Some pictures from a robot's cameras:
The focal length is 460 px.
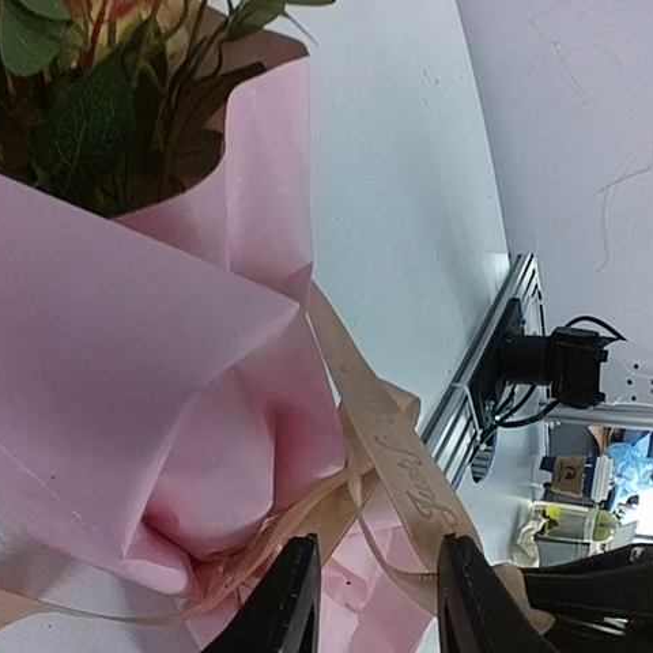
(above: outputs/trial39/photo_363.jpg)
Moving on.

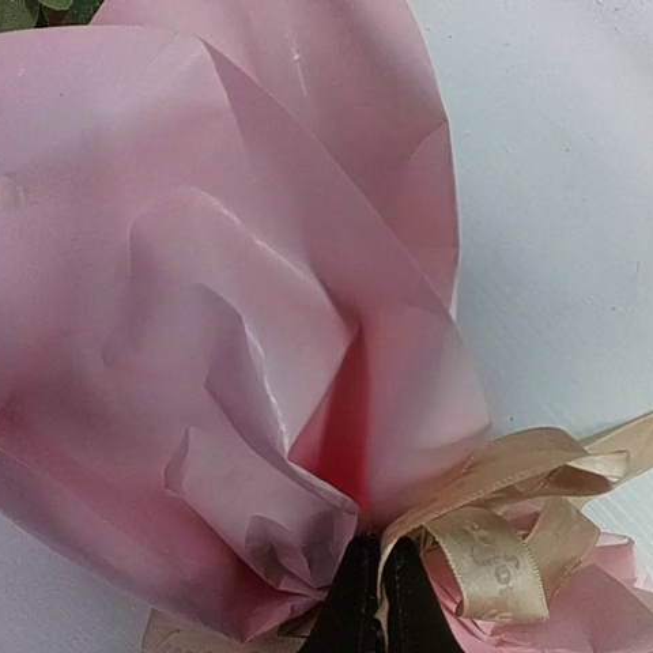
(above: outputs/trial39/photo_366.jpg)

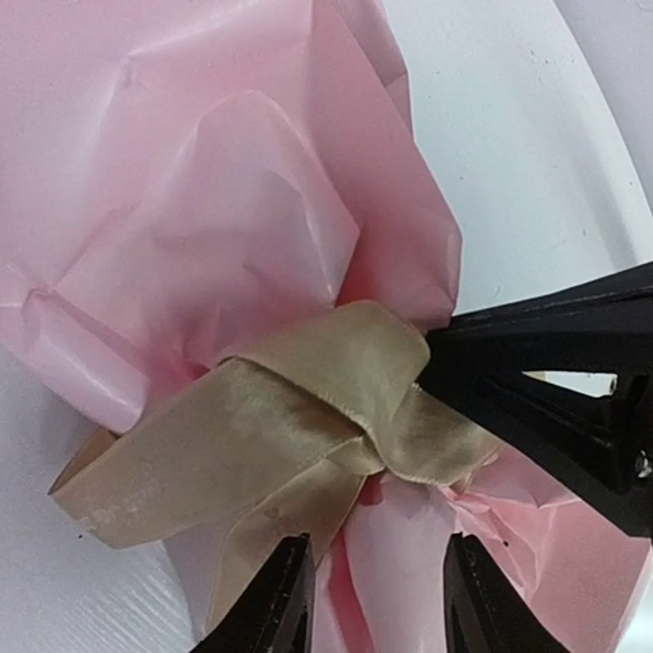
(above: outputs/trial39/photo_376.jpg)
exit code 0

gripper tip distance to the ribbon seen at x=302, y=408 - 3.7 cm
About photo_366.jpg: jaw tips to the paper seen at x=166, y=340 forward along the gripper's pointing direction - 0.7 cm
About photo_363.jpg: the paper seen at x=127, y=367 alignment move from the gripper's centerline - left 5.4 cm, up 4.1 cm
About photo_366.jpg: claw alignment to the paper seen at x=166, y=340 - left 4.1 cm, up 4.9 cm
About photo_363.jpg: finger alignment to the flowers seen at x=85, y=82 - left 7.8 cm, up 10.3 cm
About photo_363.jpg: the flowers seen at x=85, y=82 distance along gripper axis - 4.7 cm
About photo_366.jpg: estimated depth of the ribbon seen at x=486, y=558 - 8.5 cm
